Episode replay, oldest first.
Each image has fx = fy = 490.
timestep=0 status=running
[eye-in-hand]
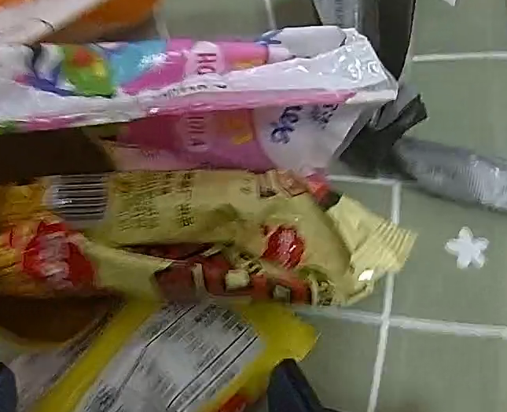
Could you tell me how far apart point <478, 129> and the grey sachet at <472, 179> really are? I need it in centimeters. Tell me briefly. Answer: approx 2.0 centimetres
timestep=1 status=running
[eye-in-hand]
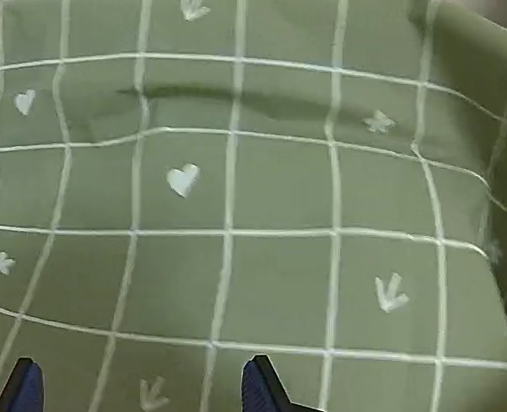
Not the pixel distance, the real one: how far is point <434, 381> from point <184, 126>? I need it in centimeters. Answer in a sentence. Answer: It's about 15.5 centimetres.
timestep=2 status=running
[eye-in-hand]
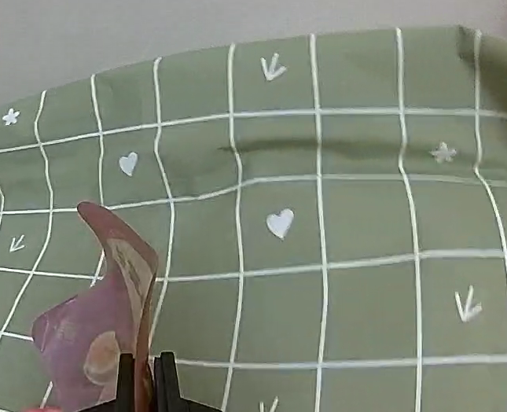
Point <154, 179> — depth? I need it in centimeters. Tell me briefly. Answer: 27.8 centimetres, roughly.
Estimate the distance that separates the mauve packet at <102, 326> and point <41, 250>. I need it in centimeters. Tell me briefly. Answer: Estimated: 19.4 centimetres.
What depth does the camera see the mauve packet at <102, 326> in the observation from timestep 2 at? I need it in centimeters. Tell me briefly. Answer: Looks like 12.9 centimetres.
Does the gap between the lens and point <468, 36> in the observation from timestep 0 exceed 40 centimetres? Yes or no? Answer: No
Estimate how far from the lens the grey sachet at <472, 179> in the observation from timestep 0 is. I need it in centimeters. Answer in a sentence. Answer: The camera is 15.0 centimetres from the grey sachet at <472, 179> in the observation from timestep 0.
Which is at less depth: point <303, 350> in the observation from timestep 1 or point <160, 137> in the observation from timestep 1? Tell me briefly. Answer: point <303, 350> in the observation from timestep 1
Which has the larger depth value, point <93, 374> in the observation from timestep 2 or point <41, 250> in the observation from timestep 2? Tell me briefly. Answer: Looks like point <41, 250> in the observation from timestep 2.
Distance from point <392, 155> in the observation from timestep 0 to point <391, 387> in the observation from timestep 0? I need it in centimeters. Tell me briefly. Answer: Close to 7.4 centimetres.
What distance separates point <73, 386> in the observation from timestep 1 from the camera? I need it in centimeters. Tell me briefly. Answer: Roughly 18.5 centimetres.
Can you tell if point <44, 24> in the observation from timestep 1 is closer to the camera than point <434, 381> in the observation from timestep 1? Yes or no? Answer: No
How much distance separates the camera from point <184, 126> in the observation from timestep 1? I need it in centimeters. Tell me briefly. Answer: Close to 22.6 centimetres.
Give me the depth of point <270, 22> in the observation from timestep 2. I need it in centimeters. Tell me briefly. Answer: Depth: 26.2 centimetres.
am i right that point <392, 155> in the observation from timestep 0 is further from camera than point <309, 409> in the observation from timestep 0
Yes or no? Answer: Yes
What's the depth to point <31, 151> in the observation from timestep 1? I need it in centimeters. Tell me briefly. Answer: Depth: 24.5 centimetres.
